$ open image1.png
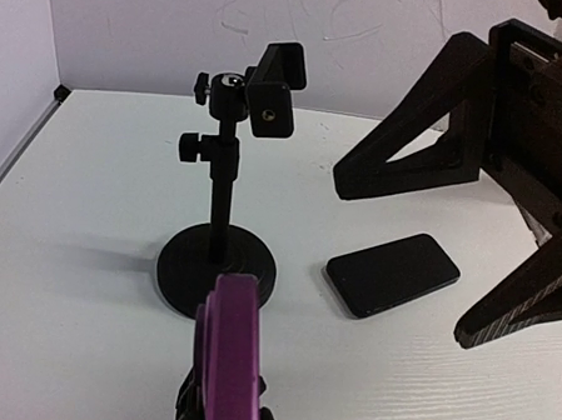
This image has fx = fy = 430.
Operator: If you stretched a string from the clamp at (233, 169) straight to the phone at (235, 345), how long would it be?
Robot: 25.9 centimeters
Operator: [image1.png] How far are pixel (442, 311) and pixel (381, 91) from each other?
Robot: 41.8 centimeters
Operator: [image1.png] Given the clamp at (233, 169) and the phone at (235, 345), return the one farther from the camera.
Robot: the clamp
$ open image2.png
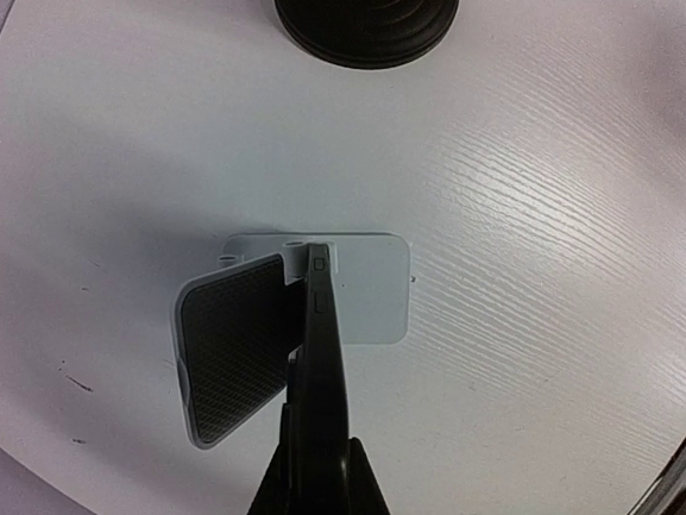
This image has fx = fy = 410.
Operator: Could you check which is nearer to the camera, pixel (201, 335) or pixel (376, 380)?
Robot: pixel (201, 335)
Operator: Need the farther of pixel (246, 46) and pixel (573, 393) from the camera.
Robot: pixel (573, 393)
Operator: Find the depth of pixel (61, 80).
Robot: 22.1 centimeters
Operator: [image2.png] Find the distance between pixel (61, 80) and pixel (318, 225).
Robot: 21.5 centimeters
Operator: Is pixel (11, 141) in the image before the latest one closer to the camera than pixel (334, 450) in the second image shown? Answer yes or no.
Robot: no
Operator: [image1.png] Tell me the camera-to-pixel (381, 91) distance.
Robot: 69.6 centimeters
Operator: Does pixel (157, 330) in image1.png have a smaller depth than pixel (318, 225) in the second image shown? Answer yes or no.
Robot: no
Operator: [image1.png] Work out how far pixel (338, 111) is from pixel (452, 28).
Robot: 24.6 centimeters
